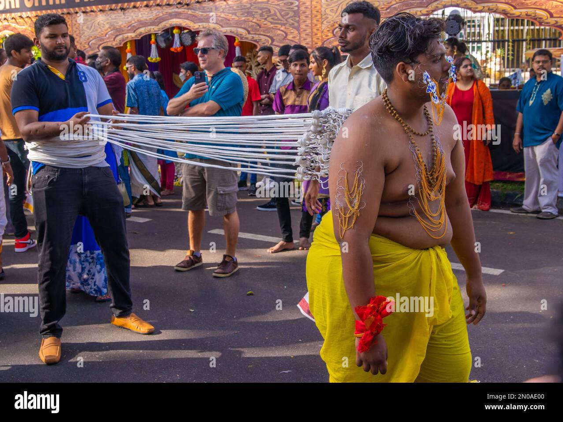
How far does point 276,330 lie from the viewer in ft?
13.5

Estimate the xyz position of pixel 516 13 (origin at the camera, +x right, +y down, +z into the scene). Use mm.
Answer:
(3375, -2845, 8948)

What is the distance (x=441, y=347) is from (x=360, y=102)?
1957 millimetres

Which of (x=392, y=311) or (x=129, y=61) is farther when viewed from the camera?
(x=129, y=61)

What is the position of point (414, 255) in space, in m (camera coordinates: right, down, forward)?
(0.47, 0.16, 2.21)

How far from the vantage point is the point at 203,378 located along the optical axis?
347cm

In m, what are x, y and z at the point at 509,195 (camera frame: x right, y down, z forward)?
(3.01, -0.20, 8.23)

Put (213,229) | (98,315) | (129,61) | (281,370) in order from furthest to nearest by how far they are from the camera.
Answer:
1. (129,61)
2. (213,229)
3. (98,315)
4. (281,370)

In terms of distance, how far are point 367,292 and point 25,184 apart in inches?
220

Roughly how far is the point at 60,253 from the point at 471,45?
794 cm

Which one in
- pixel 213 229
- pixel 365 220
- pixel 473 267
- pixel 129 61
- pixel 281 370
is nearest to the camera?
pixel 365 220

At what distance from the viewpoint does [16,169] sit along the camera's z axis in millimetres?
6261

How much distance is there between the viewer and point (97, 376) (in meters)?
3.51

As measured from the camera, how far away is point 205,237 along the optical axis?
670cm

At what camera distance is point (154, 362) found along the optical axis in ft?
12.1

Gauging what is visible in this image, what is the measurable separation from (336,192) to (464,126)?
20.3 ft

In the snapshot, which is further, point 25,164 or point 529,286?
point 25,164

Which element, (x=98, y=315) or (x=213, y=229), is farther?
(x=213, y=229)

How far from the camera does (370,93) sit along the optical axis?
3.84m

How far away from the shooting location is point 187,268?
549 centimetres

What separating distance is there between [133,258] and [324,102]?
2.37 m

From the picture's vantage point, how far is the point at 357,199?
208cm
